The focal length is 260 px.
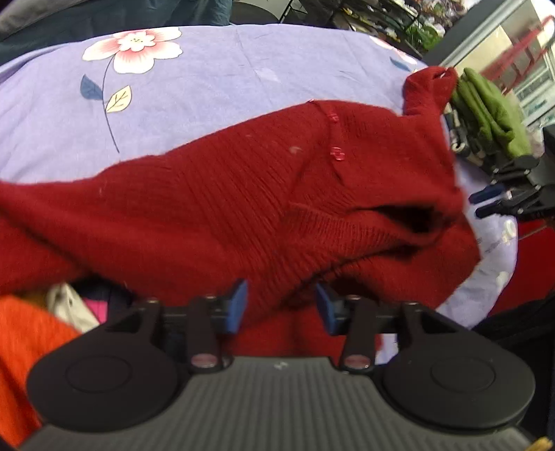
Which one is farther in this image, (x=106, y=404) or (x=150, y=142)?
(x=150, y=142)

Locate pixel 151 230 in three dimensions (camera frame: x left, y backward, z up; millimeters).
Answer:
(75, -143, -3)

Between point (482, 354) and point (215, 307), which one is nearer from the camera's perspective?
point (482, 354)

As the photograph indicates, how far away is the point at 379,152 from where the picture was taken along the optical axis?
253mm

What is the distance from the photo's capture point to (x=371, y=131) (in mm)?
251

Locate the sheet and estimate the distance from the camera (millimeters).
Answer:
[215, 89], 278 millimeters

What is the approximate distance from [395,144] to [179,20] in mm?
744

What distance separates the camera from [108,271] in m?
0.132

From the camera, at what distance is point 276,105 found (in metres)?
0.297

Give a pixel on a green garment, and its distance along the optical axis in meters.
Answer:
[487, 106], 0.350 meters

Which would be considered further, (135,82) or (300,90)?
(300,90)

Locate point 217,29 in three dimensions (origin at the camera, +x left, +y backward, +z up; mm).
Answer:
(99, -325, 314)

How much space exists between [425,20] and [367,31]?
6.673 feet

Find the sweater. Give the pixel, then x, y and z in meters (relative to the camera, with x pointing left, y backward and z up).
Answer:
(243, 208), at (0.021, -0.158, 0.011)

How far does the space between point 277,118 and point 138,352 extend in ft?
0.657

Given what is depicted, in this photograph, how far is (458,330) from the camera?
0.065 meters

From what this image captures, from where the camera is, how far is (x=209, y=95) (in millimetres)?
270

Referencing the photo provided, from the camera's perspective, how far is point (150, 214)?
0.144m

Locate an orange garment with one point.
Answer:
[22,348]

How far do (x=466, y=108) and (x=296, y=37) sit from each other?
1.196 ft

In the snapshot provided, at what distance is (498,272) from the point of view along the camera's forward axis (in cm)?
34.6
